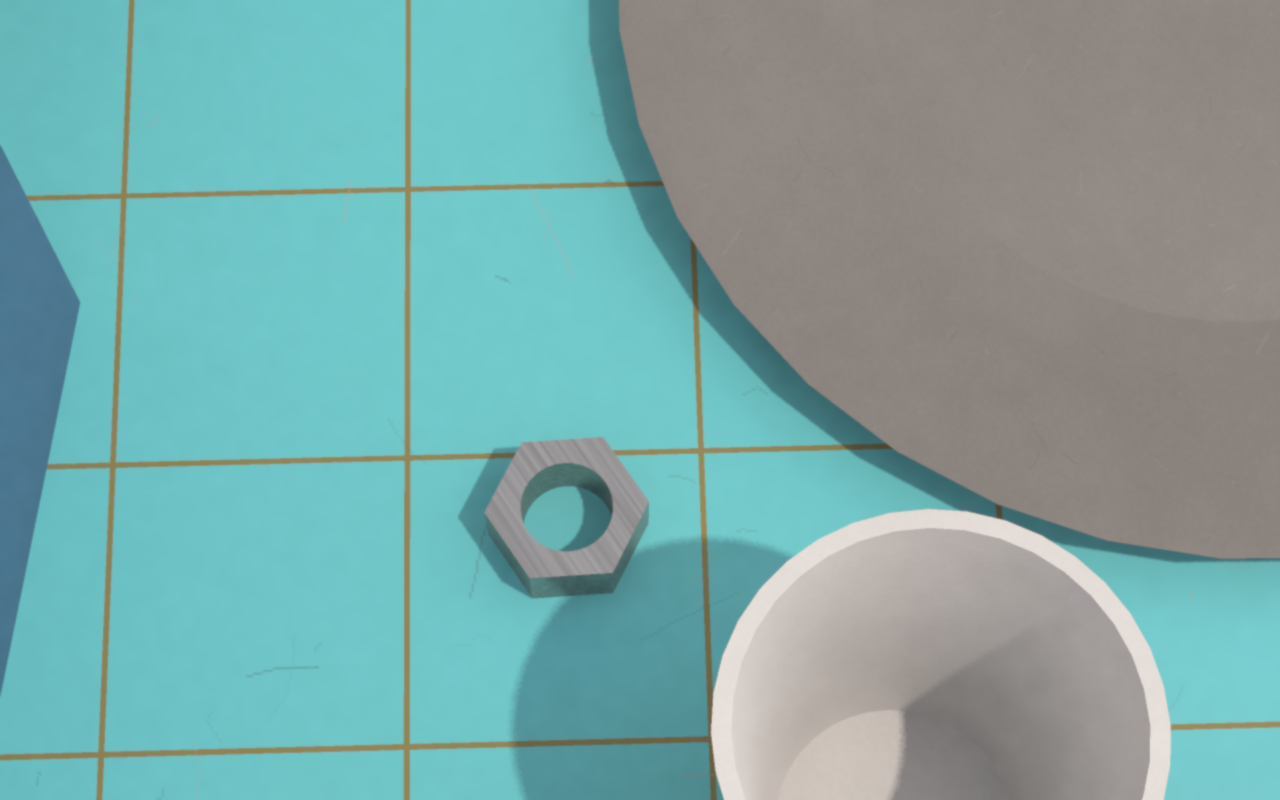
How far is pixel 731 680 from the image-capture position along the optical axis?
1.348 ft

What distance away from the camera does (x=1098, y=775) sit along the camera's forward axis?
1.420ft

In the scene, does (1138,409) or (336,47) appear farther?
(336,47)

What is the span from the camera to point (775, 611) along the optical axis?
0.42 m

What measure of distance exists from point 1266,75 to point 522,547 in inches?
6.84

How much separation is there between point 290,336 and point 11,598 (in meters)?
0.07

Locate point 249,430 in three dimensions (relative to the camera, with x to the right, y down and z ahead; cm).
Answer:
(-7.3, 0.6, 51.0)

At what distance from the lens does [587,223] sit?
0.52 m

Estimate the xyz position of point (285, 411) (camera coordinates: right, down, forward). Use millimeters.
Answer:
(-66, 2, 511)

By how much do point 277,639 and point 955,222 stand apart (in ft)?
0.49

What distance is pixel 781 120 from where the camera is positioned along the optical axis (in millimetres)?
520

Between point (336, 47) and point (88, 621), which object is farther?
point (336, 47)

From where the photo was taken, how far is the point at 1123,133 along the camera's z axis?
20.73 inches

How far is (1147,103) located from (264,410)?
179mm

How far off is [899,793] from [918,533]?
7.9 centimetres

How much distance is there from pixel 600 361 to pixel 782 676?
0.305 feet

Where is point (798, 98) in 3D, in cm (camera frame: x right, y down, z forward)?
(3.0, -5.8, 52.2)

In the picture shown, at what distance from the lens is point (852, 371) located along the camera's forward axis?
0.50m

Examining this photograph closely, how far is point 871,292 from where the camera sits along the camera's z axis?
19.95 inches

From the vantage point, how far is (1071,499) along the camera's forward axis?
49.0 cm

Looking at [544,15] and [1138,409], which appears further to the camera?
[544,15]
